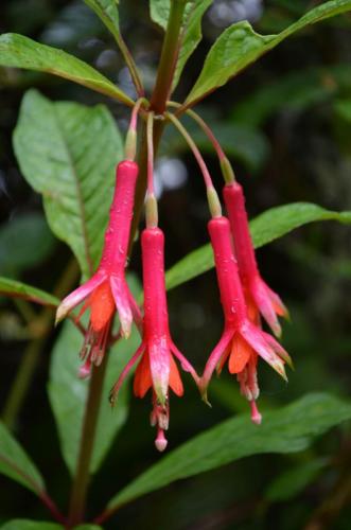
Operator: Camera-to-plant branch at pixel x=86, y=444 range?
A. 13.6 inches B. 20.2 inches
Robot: A.
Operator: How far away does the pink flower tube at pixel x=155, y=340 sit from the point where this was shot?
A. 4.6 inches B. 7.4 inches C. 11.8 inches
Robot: C.
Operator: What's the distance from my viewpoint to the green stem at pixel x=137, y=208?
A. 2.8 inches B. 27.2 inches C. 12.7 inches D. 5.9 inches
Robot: C.
